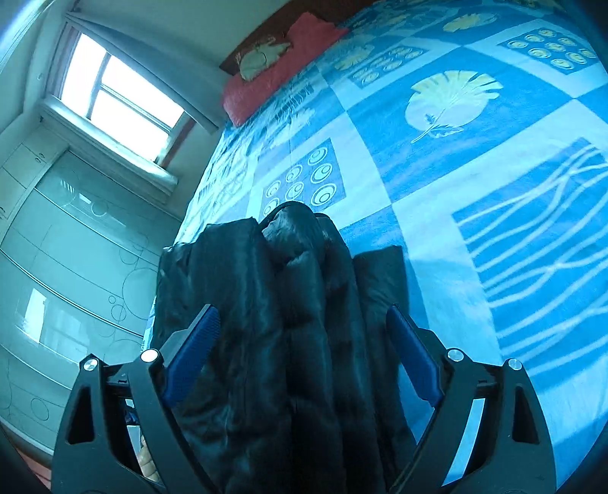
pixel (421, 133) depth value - 0.20 m
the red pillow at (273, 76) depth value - 0.92 m
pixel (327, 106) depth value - 0.40 m
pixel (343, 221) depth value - 0.23 m
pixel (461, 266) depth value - 0.13 m
